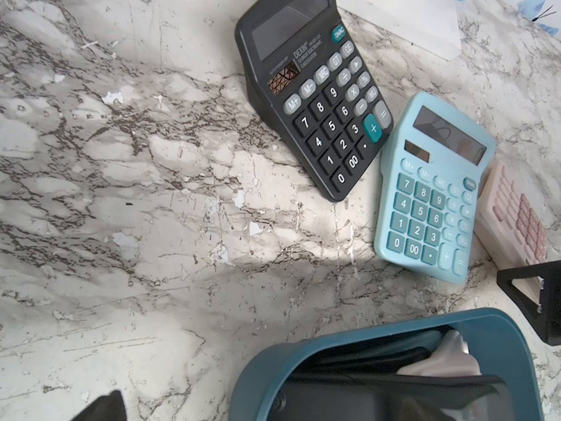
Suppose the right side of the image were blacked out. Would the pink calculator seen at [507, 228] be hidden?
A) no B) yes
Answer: B
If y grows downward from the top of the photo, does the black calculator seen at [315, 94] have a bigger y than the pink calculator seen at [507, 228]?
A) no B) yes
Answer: A
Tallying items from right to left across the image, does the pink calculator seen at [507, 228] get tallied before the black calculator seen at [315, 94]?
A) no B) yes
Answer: B
